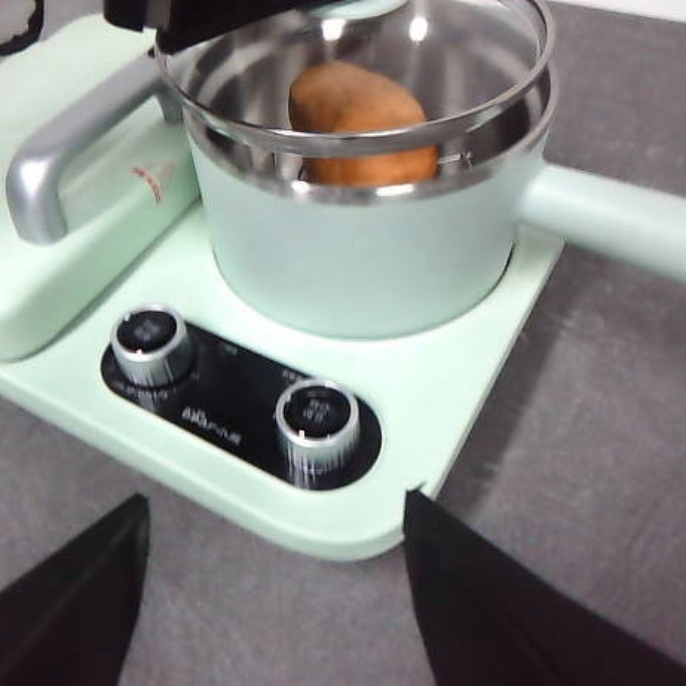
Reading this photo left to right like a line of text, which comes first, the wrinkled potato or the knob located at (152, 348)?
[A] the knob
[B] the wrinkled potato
A
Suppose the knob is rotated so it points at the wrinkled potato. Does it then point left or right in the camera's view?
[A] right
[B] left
A
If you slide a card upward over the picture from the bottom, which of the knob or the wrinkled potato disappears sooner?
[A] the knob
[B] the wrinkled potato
A
